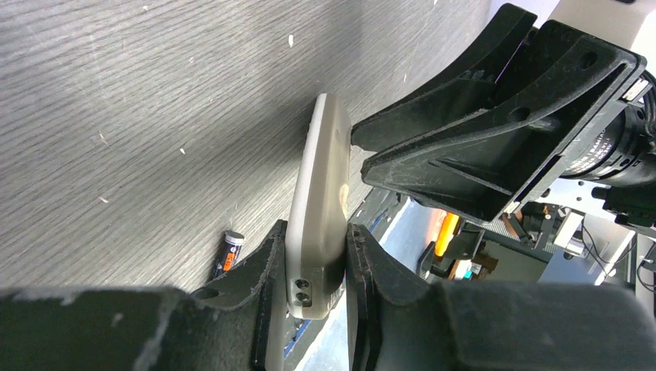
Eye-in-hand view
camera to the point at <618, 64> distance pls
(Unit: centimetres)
13.5 cm

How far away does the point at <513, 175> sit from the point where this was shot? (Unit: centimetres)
17.5 cm

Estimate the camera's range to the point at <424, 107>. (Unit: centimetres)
20.2 cm

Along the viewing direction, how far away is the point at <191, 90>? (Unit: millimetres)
133 mm

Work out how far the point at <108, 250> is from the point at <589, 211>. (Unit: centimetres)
47.9 cm

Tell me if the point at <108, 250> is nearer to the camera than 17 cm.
yes

